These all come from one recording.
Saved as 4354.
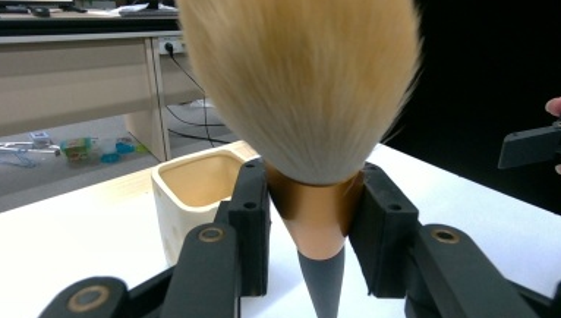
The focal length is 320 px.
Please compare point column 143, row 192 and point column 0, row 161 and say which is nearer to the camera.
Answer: point column 143, row 192
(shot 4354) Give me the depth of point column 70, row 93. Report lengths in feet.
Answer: about 4.5 ft
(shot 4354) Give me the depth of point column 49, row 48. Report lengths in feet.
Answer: about 4.1 ft
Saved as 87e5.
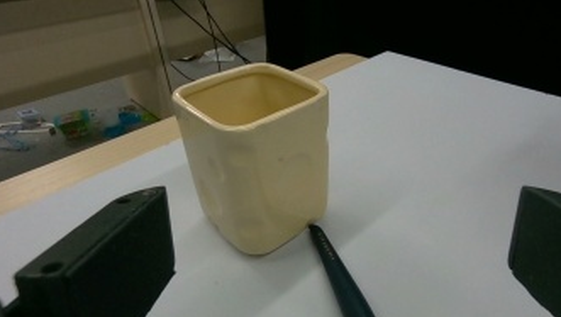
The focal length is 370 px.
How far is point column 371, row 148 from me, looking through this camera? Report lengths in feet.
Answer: about 1.2 ft
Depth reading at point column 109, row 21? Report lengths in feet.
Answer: about 4.7 ft
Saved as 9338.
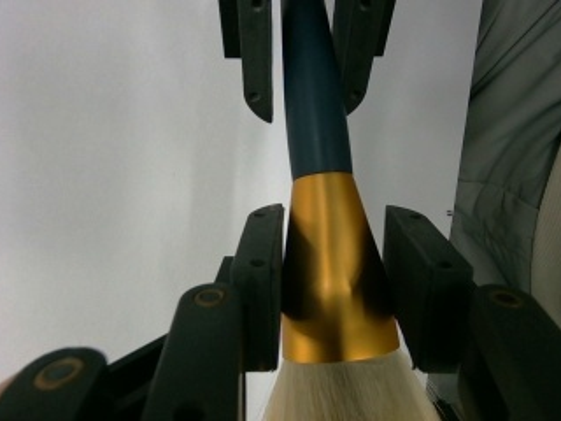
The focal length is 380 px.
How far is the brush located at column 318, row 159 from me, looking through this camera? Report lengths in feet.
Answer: about 0.3 ft
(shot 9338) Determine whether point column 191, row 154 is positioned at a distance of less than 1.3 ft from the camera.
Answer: yes
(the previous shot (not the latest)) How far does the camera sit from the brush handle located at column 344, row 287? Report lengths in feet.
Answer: about 0.7 ft
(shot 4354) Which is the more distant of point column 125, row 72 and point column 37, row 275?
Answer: point column 125, row 72
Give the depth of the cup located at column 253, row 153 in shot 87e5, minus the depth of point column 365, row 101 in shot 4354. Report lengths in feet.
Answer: 0.5 ft
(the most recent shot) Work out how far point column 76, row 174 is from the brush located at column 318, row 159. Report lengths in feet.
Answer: about 0.5 ft
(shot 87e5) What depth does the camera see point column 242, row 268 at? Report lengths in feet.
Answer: about 0.9 ft
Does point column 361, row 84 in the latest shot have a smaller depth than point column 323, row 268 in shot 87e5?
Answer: yes
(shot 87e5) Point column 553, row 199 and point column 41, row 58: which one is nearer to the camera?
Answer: point column 553, row 199
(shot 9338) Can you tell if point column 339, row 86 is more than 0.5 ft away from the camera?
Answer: no
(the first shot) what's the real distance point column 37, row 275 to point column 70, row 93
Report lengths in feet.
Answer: about 4.3 ft
